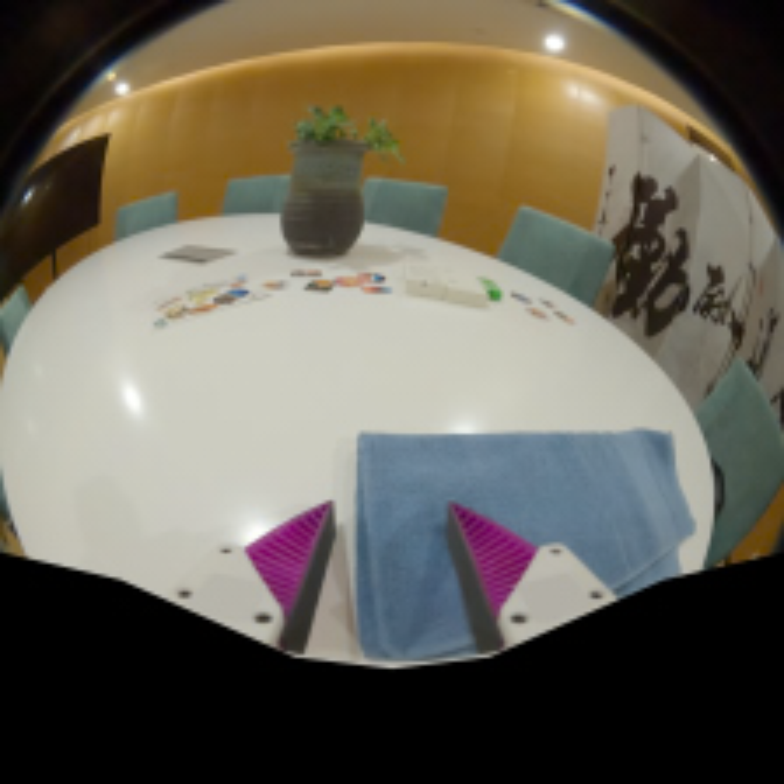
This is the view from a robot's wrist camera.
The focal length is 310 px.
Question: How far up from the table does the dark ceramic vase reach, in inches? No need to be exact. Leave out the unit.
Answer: 10

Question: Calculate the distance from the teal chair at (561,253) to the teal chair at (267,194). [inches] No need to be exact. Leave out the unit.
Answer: 63

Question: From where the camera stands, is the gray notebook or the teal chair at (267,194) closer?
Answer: gray notebook

